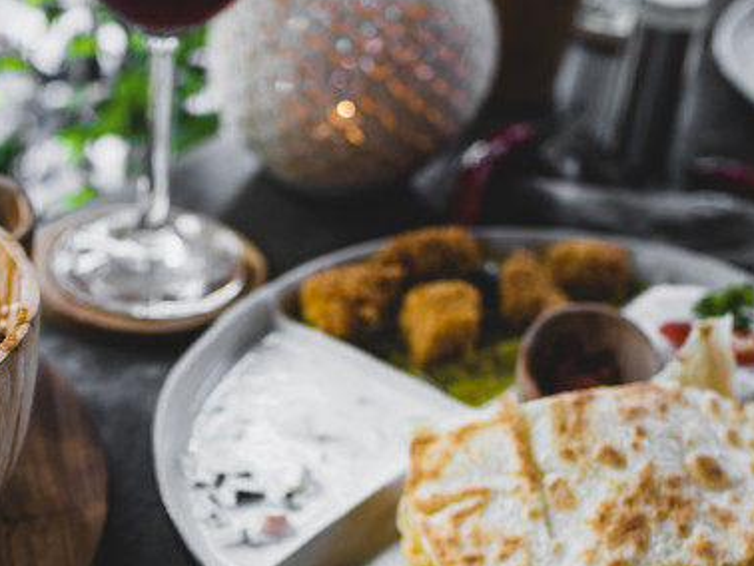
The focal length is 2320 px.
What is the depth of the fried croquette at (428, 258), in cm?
84.6
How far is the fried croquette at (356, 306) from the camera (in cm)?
81.4
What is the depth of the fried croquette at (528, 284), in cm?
83.3
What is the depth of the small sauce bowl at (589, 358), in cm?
76.7
